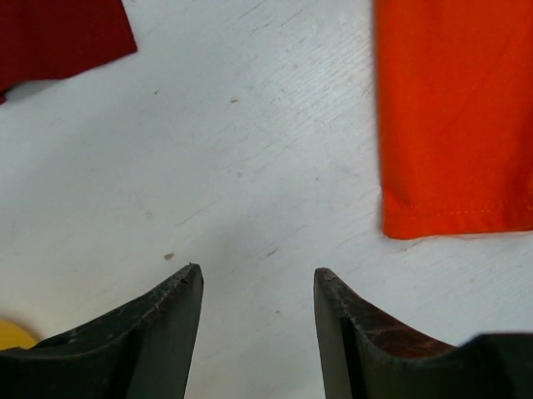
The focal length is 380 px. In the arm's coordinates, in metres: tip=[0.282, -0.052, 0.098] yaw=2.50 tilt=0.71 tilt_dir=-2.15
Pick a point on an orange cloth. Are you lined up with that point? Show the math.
Orange cloth: pixel (483, 75)
Where the gripper would land, going straight down: (270, 233)
Gap right in the picture ≈ 0.118 m
Gap up in the picture ≈ 0.093 m
Picture right, in the arm's axes = (cos(yaw), sin(yaw)) = (cos(2.50), sin(2.50)) = (-0.801, 0.598)
Picture up, in the arm's axes = (-sin(yaw), cos(yaw)) = (-0.598, -0.801)
Move = gap right × picture right + gap up × picture up = 0.118 × (-0.801, 0.598) + 0.093 × (-0.598, -0.801) = (-0.150, -0.004) m
Goal = tip + move = (0.282, -0.052) + (-0.150, -0.004) = (0.132, -0.056) m
Distance to move = √((-0.150)² + (-0.004)²) = 0.150 m
Lined up (within 0.02 m)? 0.150 ≥ 0.02, so no
